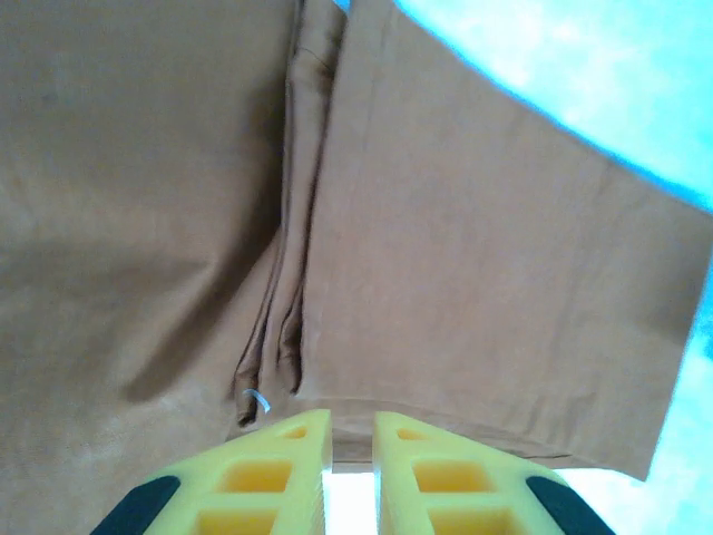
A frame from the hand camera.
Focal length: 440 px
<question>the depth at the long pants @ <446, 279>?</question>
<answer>The camera is 0.270 m from the long pants @ <446, 279>.</answer>
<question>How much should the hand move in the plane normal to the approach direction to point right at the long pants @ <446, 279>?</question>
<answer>Aligning the claw with the long pants @ <446, 279> in gripper coordinates takes 0.057 m right and 0.051 m down.</answer>
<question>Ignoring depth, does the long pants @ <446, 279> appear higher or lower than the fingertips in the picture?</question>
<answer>In the picture, the long pants @ <446, 279> appears higher than the fingertips.</answer>
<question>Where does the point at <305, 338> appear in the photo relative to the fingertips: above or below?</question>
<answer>In the photo, the point at <305, 338> is above the fingertips.</answer>
